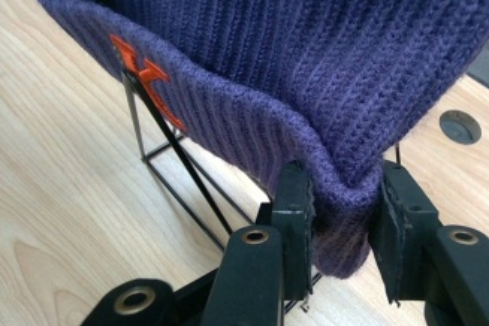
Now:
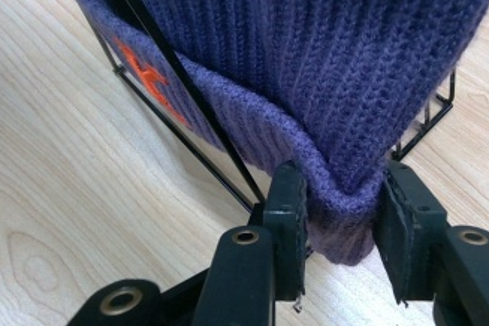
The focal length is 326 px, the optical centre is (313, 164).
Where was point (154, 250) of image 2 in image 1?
hidden
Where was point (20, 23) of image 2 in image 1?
[69, 118]
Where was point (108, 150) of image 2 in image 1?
[134, 224]
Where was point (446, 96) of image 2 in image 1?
hidden
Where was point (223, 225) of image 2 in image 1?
hidden
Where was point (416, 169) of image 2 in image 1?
hidden
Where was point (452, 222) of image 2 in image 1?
hidden
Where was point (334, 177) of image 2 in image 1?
moved
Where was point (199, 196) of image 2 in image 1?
[205, 263]
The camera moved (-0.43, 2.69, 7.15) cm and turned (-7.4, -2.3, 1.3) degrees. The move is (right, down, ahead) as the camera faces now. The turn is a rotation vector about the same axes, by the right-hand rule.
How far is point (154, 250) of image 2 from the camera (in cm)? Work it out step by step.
In image 1: hidden, so can't triangulate
Estimated depth: about 18.7 cm
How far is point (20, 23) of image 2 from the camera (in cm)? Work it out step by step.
In image 1: (69, 118)
Lens distortion: small
With the camera's turn undone = (69, 118) rotated by (7.4, 2.3, -1.3) degrees = (82, 81)
Parallax in x = 82 - 20 = 62 px
Pixels from centre = 82 - 313 = -231 px
Depth = (focal length * move right - pixels from centre * move ahead) / parallax = (326 * (-0.43) - (-231) * 7.15) / 62 = (-140.18 - (-1651.65)) / 62 = 1511.47 / 62 = 24.4 cm
